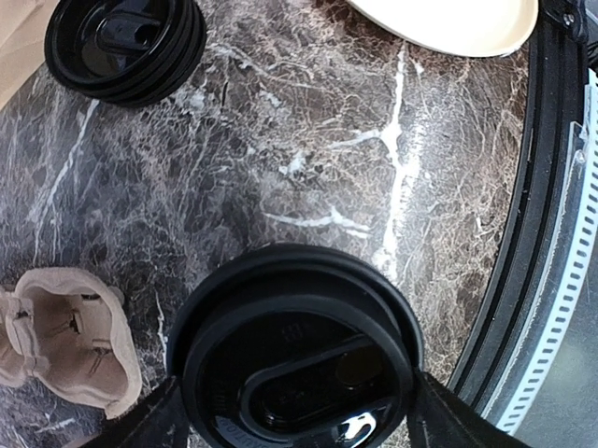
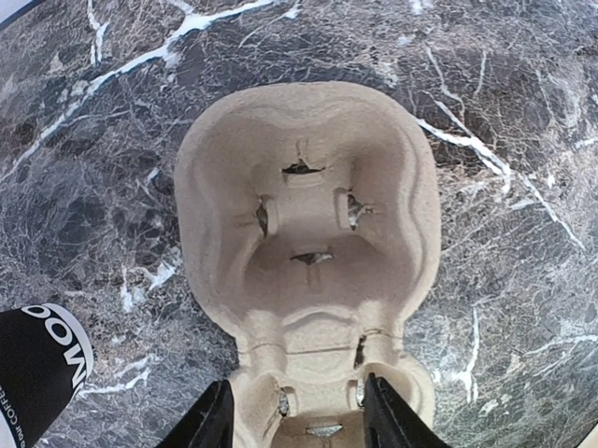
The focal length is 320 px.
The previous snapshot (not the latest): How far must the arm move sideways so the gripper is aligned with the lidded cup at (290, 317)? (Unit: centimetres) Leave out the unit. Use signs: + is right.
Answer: -0.3
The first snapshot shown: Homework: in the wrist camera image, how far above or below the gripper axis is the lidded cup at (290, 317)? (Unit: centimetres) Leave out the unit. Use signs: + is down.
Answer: -2.8
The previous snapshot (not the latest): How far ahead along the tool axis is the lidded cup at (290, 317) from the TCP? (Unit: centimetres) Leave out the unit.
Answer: 0.6
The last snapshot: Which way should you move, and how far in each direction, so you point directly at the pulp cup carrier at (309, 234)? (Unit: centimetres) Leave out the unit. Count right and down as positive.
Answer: +0.6, -1.5
